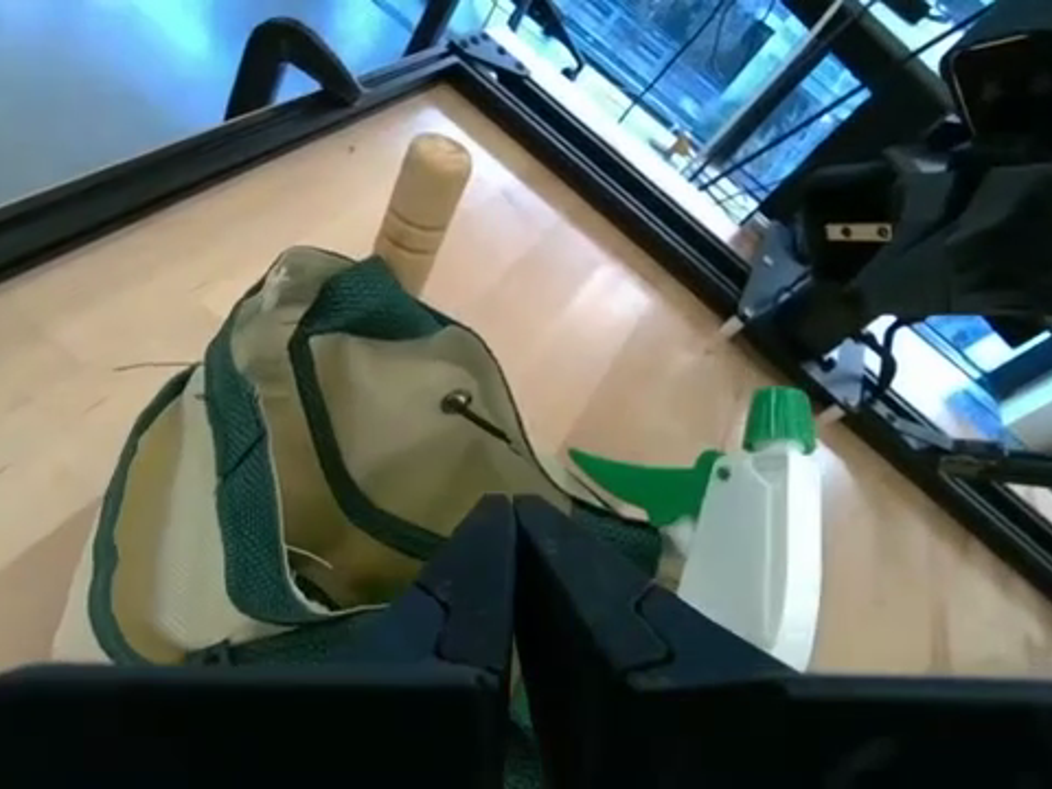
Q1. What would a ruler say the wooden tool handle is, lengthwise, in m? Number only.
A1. 0.039

